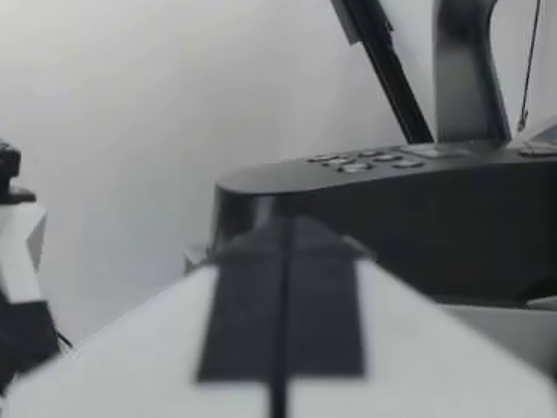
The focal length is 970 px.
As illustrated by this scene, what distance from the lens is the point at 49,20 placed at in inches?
35.24

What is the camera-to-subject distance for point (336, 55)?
0.876m

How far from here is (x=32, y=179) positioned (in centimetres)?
94.8

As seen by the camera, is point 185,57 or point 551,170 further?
point 185,57

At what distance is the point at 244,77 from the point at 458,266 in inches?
25.38

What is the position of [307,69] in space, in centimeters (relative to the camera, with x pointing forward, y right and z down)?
(88.4, 2.6, -12.6)

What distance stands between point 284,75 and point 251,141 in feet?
0.229

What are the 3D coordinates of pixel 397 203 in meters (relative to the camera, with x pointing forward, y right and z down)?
(0.262, 0.032, -0.001)

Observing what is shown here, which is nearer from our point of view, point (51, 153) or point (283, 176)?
point (283, 176)

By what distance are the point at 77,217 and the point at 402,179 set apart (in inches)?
28.86

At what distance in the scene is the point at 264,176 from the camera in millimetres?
288

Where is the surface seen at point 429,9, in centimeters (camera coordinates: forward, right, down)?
(75.6, 11.6, -15.3)

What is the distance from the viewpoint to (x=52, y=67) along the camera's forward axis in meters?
0.909

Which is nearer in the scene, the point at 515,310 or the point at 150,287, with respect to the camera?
the point at 515,310

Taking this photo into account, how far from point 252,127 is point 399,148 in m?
0.607

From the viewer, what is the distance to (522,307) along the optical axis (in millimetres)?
263

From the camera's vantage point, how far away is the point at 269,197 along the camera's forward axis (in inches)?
10.16

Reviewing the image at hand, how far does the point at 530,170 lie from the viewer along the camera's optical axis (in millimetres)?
270

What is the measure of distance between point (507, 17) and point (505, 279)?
0.443m

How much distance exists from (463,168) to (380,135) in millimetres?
635

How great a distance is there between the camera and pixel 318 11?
0.865 metres
